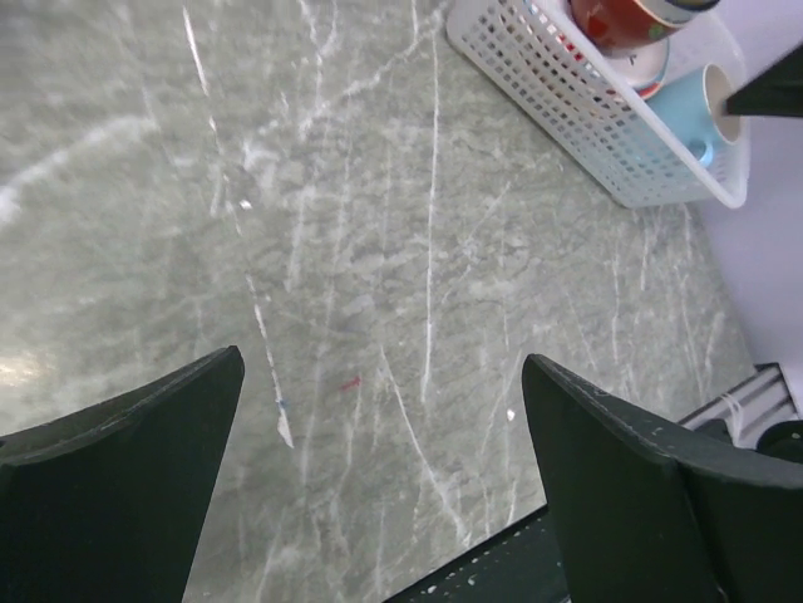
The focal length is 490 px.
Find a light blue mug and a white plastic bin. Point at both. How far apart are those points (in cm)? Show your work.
Light blue mug: pixel (690, 103), depth ≈ 45.7 cm
White plastic bin: pixel (528, 44), depth ≈ 40.7 cm
Gap across the image ≈ 16.8 cm
Depth gap = 45.7 - 40.7 = 5.0 cm
Distance = √(gap across the image² + depth gap²) = √(16.8² + 5.0²) = 17.5 cm
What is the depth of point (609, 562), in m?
0.087
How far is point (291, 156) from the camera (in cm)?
33.3
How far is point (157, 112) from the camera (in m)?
0.291
